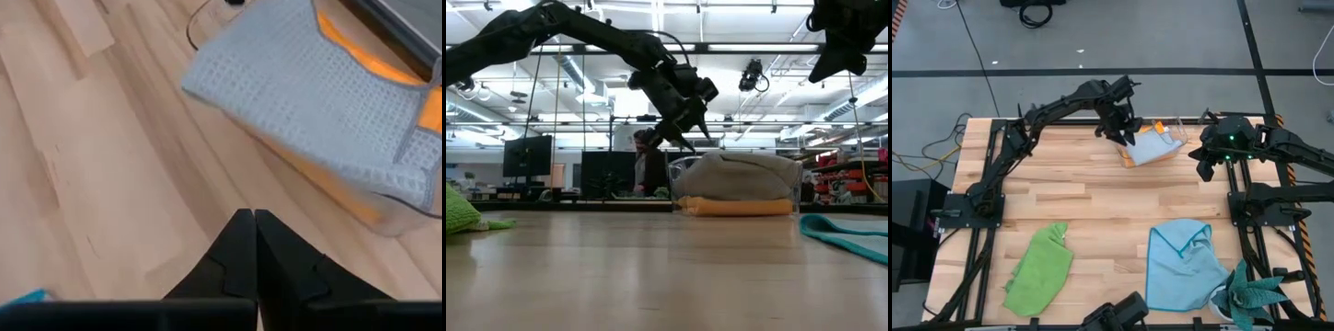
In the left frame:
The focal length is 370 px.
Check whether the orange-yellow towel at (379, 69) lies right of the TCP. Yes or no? Yes.
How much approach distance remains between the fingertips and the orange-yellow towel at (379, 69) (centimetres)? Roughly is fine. 29 cm.
